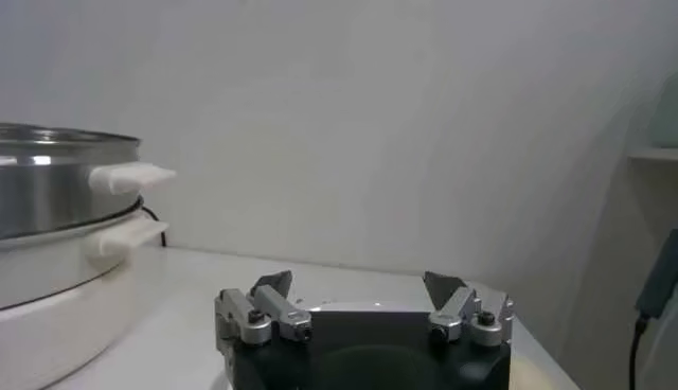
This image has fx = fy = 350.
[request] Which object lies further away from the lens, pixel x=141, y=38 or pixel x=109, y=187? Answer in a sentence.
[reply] Between pixel x=141, y=38 and pixel x=109, y=187, the object deeper in the scene is pixel x=141, y=38.
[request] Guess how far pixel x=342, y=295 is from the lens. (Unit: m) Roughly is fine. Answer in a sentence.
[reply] The estimated depth of pixel x=342, y=295 from the camera is 0.55 metres.
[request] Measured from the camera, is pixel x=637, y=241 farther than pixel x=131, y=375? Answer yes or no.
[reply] Yes.
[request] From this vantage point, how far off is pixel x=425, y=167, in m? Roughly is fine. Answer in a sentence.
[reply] Measured from the camera, pixel x=425, y=167 is 0.62 metres away.
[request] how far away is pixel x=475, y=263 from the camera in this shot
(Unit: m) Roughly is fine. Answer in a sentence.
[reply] Relative to the camera, pixel x=475, y=263 sits at a depth of 0.64 metres.
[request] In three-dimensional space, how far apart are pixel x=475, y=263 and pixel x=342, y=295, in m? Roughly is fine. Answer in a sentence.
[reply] Pixel x=475, y=263 and pixel x=342, y=295 sit about 0.26 metres from each other.
